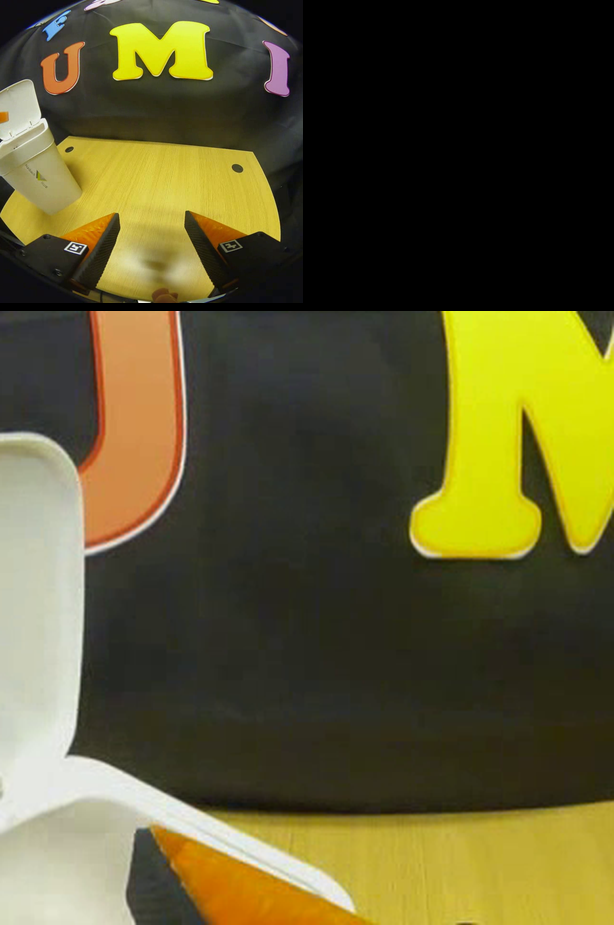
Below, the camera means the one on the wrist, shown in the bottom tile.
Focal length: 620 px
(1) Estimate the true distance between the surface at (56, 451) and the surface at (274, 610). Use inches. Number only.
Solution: 10.7
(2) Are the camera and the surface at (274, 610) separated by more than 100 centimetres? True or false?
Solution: False
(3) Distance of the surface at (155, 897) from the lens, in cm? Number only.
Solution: 12.3
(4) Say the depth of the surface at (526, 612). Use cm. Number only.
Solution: 48.2
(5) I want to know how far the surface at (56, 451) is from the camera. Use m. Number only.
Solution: 0.208
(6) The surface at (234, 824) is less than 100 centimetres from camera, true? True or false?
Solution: True
